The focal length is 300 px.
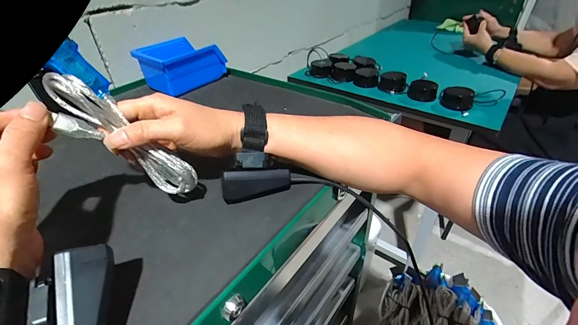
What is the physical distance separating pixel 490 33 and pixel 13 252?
4.023 ft

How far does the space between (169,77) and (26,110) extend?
1.057 feet

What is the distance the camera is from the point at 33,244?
20.1cm

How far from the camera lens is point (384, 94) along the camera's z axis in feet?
2.723

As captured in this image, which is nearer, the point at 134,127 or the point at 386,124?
the point at 134,127

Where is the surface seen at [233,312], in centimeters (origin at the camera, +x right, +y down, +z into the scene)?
(-4.6, 12.3, 24.4)

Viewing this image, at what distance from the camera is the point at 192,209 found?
1.011 feet

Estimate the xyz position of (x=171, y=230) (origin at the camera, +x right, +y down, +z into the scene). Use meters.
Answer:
(-0.112, 0.065, 0.284)

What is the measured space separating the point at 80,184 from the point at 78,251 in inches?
7.81

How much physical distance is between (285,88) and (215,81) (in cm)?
16.2

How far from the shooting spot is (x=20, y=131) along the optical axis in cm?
21.2

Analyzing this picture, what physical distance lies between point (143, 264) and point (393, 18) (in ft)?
5.460

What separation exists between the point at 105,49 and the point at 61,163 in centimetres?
26.4

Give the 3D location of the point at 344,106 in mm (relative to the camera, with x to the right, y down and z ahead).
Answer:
(91, -92, 491)

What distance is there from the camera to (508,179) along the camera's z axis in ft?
0.845

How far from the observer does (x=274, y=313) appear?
0.370 m

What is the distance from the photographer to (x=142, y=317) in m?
0.218

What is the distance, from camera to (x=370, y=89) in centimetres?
85.6

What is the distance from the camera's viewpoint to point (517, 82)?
2.752 ft

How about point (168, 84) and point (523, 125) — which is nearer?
point (168, 84)

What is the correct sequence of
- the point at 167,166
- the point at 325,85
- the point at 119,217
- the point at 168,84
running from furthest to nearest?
the point at 325,85
the point at 168,84
the point at 119,217
the point at 167,166

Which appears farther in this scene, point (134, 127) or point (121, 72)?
point (121, 72)

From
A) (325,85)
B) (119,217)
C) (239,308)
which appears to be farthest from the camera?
(325,85)
